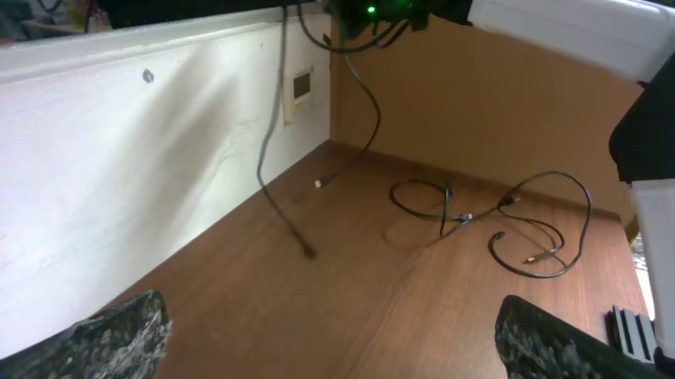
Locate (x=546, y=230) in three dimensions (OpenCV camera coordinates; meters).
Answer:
(0.468, 0.090, 0.763)

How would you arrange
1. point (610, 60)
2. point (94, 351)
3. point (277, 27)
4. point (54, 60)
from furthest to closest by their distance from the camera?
point (277, 27) → point (54, 60) → point (610, 60) → point (94, 351)

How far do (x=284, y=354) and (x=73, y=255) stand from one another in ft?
1.12

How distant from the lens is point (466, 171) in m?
0.96

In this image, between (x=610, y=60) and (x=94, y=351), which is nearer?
(x=94, y=351)

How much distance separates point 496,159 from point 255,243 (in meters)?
0.66

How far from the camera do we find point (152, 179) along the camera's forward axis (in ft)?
1.91

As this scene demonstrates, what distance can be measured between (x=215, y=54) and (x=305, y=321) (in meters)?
0.50

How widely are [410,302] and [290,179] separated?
1.541 ft

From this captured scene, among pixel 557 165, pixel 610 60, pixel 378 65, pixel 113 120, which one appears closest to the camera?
pixel 610 60

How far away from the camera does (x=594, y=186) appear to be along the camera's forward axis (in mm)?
824

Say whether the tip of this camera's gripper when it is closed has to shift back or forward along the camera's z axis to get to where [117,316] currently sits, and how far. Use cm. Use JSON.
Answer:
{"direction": "back", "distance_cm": 2.1}

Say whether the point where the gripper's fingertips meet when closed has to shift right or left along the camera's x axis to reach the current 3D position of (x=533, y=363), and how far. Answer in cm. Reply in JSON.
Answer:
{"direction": "right", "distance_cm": 4.8}

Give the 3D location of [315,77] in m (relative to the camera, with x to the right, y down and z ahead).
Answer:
(-0.062, -0.314, 0.951)

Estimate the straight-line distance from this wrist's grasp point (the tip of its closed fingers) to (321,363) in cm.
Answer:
45.3

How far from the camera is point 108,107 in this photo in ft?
1.59

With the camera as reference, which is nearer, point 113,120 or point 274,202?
point 113,120

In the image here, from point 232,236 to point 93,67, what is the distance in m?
0.39

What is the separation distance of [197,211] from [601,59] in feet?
2.21

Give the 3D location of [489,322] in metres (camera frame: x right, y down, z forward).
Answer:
(0.247, 0.217, 0.555)

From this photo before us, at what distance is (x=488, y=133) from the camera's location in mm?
890

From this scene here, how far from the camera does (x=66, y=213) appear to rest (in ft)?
1.55

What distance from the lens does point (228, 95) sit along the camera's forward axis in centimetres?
68.2

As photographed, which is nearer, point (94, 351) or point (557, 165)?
point (94, 351)

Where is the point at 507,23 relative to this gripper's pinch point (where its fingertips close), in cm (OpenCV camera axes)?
(17.6, -20.6, 25.5)

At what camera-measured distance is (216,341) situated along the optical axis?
0.52 meters

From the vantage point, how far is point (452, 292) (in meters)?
0.61
